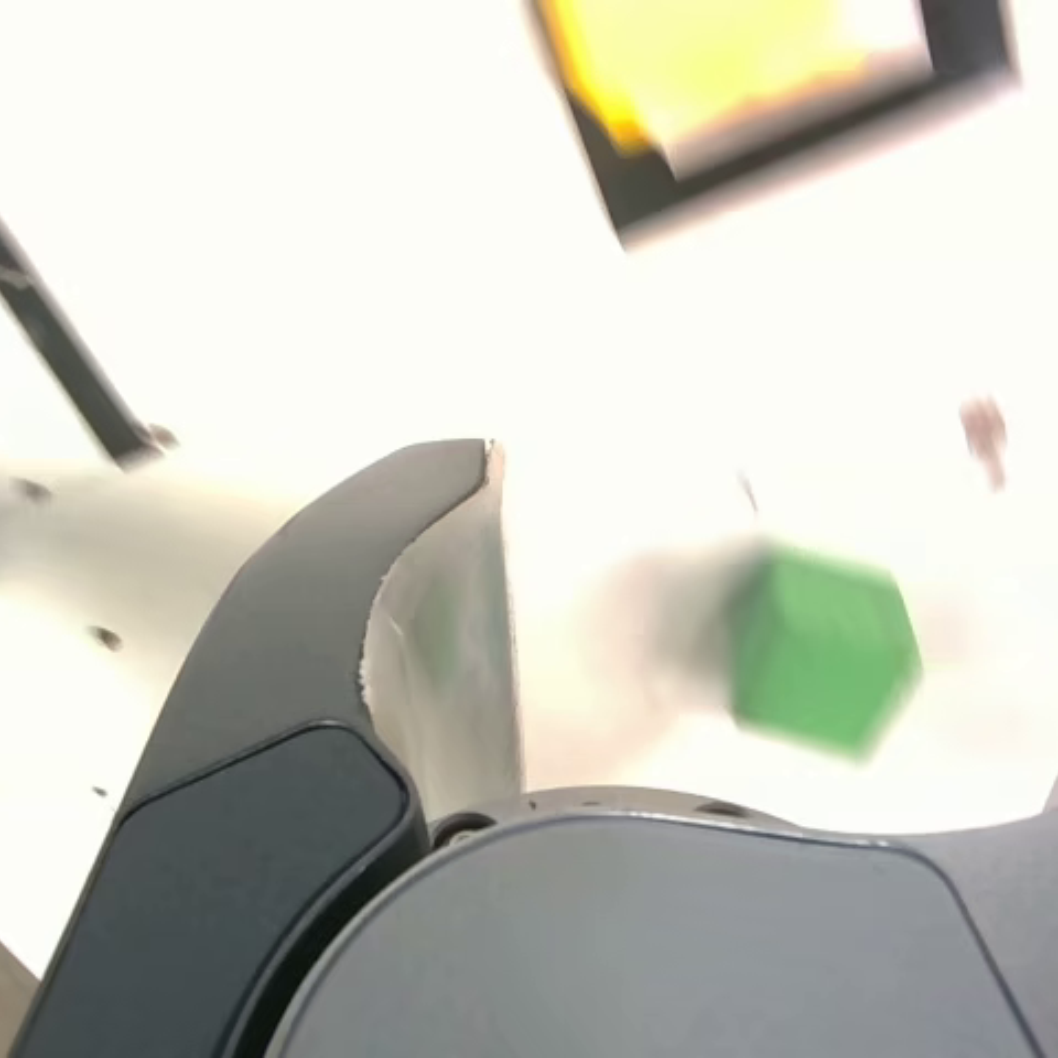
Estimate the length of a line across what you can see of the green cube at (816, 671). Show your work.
True size ≈ 5.3 cm
Edges: (797, 737), (848, 566)
Apparent size = √((848 - 797)² + (737 - 566)²) = 178 px
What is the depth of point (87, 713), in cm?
37.4
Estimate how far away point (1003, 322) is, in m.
0.216
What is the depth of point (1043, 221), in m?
0.203
